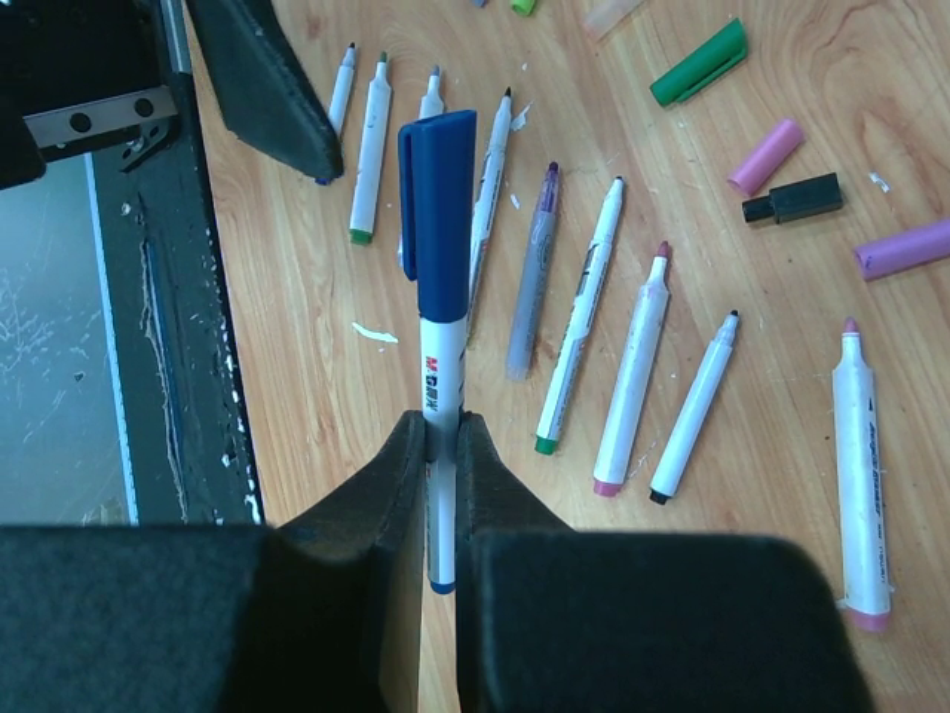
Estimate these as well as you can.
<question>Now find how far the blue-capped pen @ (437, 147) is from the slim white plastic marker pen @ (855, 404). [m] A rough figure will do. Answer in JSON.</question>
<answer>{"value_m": 0.19}</answer>
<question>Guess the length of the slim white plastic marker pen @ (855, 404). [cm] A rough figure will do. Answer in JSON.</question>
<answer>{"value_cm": 11}</answer>
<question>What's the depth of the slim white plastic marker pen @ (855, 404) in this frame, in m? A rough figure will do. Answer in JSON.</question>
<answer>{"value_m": 0.21}</answer>
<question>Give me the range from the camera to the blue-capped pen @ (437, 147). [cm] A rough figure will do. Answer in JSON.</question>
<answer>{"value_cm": 10}</answer>
